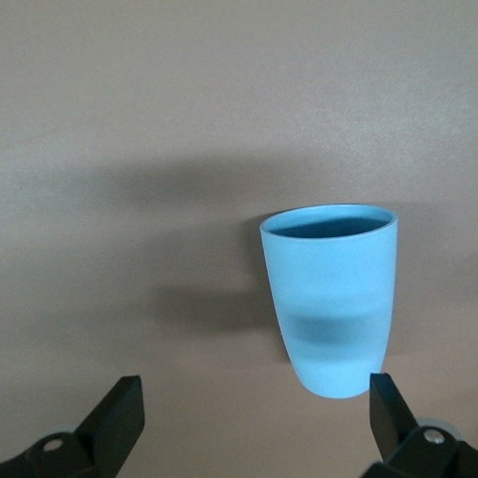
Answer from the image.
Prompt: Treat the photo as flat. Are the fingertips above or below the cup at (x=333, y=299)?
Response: In the photo, the fingertips are below the cup at (x=333, y=299).

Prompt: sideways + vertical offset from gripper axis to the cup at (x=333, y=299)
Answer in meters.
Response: It's 0.038 meters to the right and 0.024 meters up in the gripper's frame.

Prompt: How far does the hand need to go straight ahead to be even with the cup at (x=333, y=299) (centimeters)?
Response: 4.4 centimeters along the approach axis.

